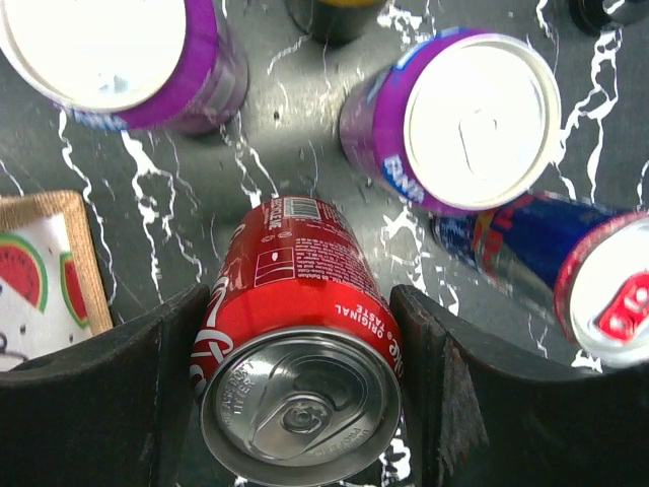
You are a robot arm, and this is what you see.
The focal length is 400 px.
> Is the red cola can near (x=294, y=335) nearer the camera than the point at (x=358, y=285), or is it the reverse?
The red cola can near (x=294, y=335), it seems.
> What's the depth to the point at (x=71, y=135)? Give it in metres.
Looks like 0.223 metres.
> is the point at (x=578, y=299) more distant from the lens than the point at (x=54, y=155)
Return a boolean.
false
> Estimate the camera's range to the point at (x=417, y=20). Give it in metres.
0.225 metres from the camera.
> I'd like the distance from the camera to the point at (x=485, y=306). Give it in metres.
The point at (x=485, y=306) sits about 0.275 metres away.
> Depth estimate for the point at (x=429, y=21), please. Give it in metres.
Around 0.226 metres.
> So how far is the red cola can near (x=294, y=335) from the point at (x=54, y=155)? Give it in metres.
Roughly 0.210 metres.
